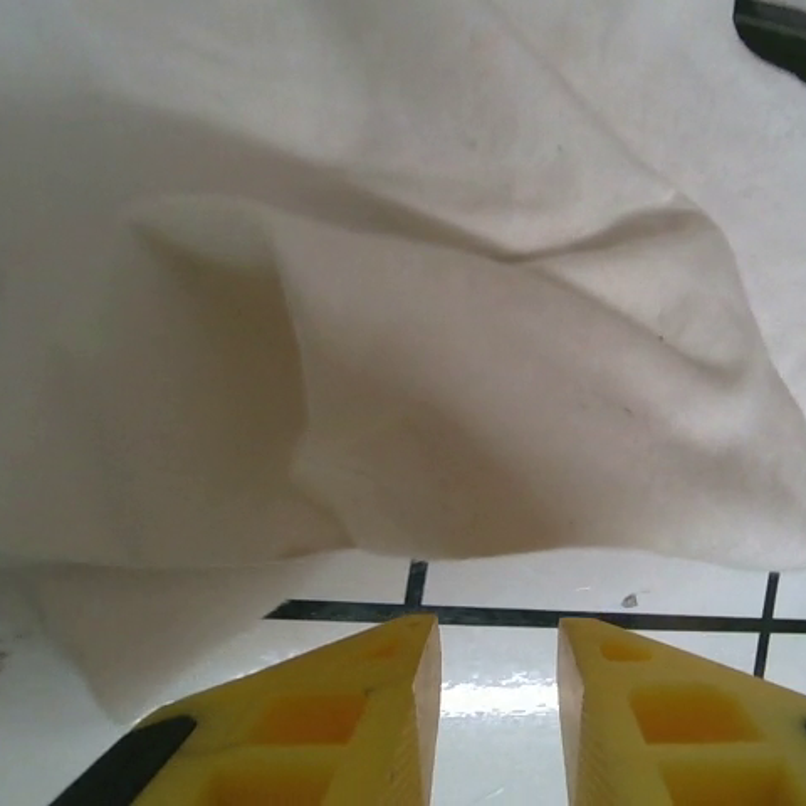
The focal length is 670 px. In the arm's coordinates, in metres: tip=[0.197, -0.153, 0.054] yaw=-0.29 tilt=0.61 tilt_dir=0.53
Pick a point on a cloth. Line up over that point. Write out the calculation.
Cloth: pixel (430, 277)
Spot straight below the gripper: (403, 571)
Offset right in the picture ~ 0.005 m
Offset up in the picture ~ 0.059 m
Picture right, in the arm's axes = (cos(yaw), sin(yaw)) = (cos(-0.29), sin(-0.29)) = (0.958, -0.286)
Picture up, in the arm's axes = (-sin(yaw), cos(yaw)) = (0.286, 0.958)
Move = offset right * picture right + offset up * picture up = 0.005 * (0.958, -0.286) + 0.059 * (0.286, 0.958) = (0.022, 0.055) m
Target = tip + move = (0.197, -0.153) + (0.022, 0.055) = (0.219, -0.098) m
Distance to move = sqrt(0.022**2 + 0.055**2) = 0.059 m
Lined up already (within 0.02 m)? 0.059 >= 0.02, so no
